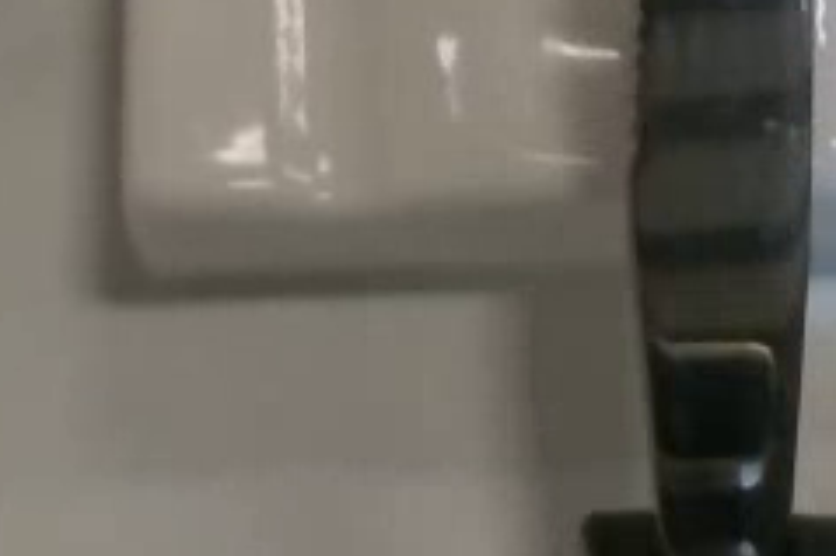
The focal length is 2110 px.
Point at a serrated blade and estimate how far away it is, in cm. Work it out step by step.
Location: (725, 82)
Edges: (642, 15), (813, 19)
Apparent size = √((813 − 642)² + (19 − 15)²) = 171 px
Actual size ≈ 1.4 cm
Distance = focal length × actual size / apparent size = 2110 × 1.4 / 171 = 17.3 cm
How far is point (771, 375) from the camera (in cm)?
17.7
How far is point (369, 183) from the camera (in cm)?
20.5
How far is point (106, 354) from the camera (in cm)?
21.7
